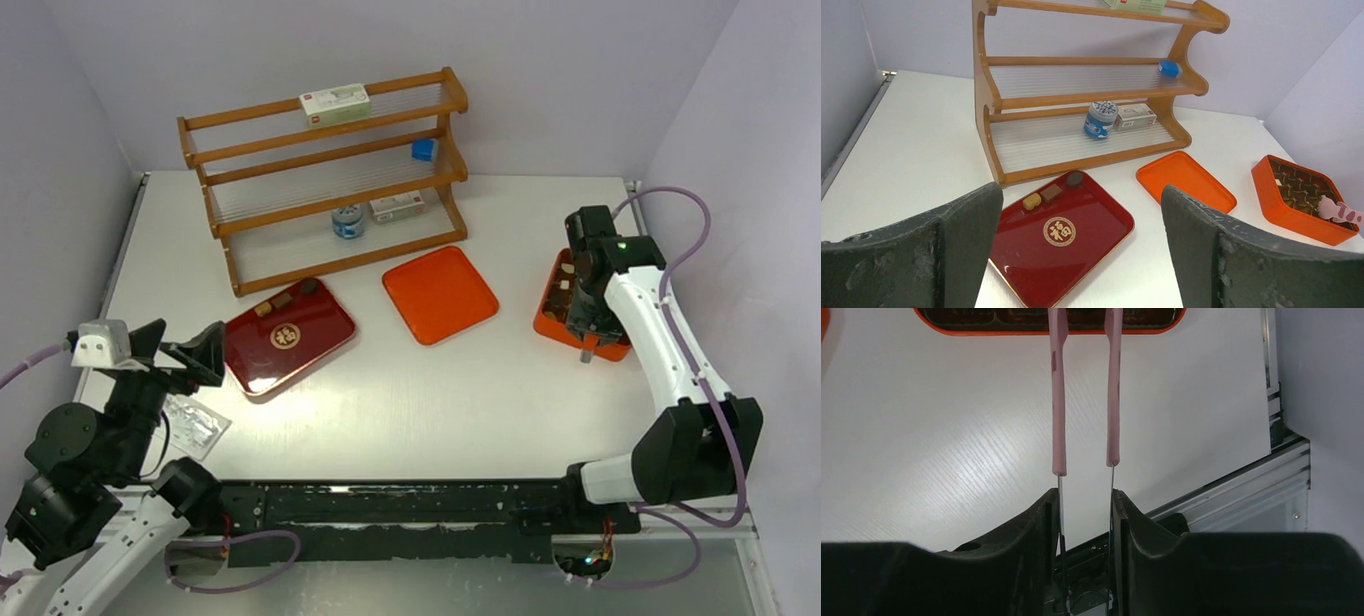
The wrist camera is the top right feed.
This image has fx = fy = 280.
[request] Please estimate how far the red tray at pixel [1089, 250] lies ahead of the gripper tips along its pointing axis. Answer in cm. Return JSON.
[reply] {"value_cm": 9}
